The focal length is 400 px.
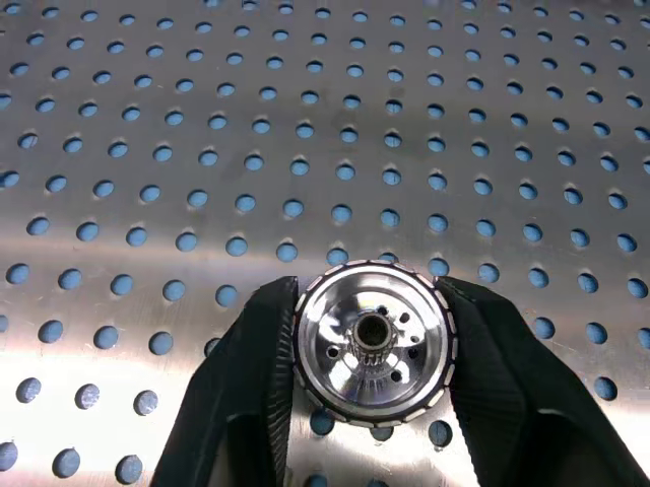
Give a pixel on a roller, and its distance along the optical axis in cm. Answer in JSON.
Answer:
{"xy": [373, 350], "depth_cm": 8.7}

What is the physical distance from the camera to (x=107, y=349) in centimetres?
12.5

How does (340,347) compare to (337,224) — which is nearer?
(340,347)

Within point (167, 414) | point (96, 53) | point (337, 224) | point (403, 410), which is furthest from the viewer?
point (96, 53)

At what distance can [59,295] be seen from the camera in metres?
0.131

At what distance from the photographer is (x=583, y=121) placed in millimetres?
174

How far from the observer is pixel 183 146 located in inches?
6.29

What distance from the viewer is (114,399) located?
0.118 meters

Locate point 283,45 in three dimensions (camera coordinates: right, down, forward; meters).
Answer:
(-0.016, -0.092, 0.186)

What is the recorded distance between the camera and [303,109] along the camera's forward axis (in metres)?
0.170

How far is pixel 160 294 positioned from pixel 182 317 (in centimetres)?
1.1

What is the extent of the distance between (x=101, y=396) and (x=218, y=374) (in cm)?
7.6

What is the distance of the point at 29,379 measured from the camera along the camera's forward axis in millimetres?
121

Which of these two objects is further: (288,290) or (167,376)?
(167,376)

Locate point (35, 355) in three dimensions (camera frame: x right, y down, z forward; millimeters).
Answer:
(-87, 35, 123)

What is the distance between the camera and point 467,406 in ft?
0.263

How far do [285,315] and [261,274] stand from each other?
56 millimetres

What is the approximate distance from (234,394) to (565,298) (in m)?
0.125
